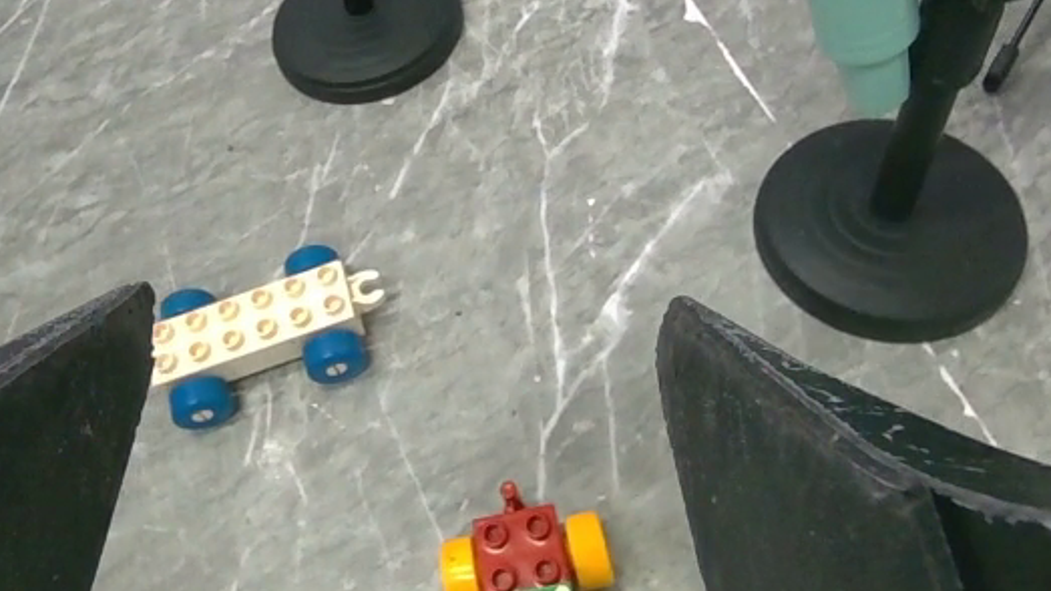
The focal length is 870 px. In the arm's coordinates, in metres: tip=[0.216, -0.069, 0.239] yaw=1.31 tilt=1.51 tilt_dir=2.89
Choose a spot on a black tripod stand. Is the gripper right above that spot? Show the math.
Black tripod stand: at (368, 29)
Going straight down, the gripper lands at: (520, 579)
Offset right in the image ≈ -0.074 m
Offset up in the image ≈ 0.302 m
Image right, in the arm's axes = (cos(yaw), sin(yaw)) = (cos(1.31), sin(1.31)) = (0.258, 0.966)
Image up, in the arm's axes = (-sin(yaw), cos(yaw)) = (-0.966, 0.258)
Move = offset right × image right + offset up × image up = -0.074 × (0.258, 0.966) + 0.302 × (-0.966, 0.258) = (-0.311, 0.006) m
Target = tip + move = (0.216, -0.069) + (-0.311, 0.006) = (-0.095, -0.063) m
Distance to move = √((-0.311)² + 0.006²) = 0.311 m
Lined up (within 0.02 m)? 0.311 ≥ 0.02, so no
